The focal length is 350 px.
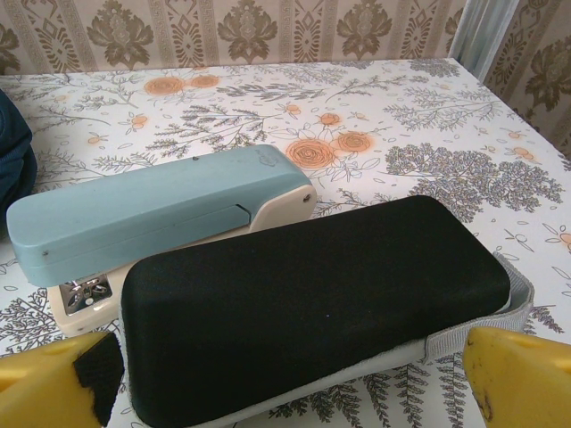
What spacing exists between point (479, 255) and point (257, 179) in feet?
0.370

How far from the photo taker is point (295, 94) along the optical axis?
1.156 ft

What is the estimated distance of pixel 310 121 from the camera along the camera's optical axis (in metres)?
0.317

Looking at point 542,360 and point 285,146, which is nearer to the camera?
point 542,360

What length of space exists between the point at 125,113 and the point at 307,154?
17.4 cm

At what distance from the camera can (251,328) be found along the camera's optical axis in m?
0.137

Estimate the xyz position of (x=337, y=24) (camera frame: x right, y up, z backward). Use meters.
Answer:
(0.059, 0.227, -0.414)

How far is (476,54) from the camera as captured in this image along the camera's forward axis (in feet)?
1.399

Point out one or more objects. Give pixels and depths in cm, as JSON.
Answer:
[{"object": "pencil case", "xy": [312, 295], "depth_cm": 14.6}]

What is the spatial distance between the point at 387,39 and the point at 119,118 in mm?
333

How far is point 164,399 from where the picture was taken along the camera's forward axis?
12.4 cm

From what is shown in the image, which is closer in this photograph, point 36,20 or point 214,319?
point 214,319

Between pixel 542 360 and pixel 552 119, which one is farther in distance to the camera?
pixel 552 119

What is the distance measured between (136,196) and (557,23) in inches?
16.77

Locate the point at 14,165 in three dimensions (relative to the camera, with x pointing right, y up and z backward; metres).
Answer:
(-0.166, 0.029, -0.209)

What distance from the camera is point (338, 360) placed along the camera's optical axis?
0.134m

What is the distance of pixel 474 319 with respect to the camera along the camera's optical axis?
0.150 m

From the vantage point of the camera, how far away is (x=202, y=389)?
0.125 meters
